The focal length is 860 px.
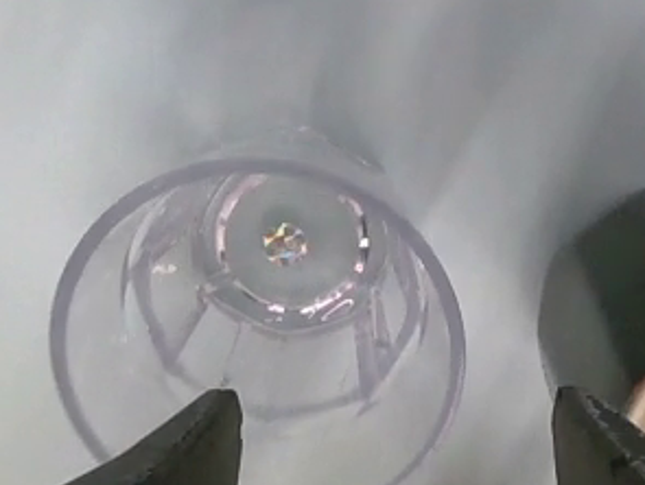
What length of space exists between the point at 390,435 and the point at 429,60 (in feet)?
0.384

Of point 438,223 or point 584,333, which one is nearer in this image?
point 584,333

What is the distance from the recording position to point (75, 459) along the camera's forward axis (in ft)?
0.914

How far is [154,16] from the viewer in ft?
0.772

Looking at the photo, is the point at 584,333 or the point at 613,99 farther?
the point at 613,99

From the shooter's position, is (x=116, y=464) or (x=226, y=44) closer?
(x=116, y=464)

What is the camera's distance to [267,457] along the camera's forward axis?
27.5 centimetres

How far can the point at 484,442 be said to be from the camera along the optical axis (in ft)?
0.883

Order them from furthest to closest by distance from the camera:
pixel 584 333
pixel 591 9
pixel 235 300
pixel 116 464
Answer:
pixel 235 300, pixel 591 9, pixel 584 333, pixel 116 464

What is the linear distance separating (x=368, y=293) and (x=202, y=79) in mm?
77

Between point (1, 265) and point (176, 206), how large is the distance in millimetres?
55

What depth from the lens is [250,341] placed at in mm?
263

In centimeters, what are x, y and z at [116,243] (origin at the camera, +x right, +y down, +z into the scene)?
(-5.9, 0.1, 25.5)

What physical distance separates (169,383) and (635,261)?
147mm

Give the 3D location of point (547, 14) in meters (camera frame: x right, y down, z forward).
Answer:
(0.061, -0.061, 0.229)

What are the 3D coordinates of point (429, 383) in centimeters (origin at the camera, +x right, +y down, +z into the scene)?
(3.4, 4.4, 26.4)

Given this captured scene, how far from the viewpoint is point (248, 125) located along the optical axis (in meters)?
0.243

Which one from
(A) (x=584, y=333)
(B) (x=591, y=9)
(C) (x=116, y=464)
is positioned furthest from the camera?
(B) (x=591, y=9)

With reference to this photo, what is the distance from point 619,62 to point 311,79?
85mm

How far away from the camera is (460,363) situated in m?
0.261

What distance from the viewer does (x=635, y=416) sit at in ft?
0.479

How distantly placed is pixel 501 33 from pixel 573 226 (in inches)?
2.33

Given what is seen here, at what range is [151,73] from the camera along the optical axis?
240 mm
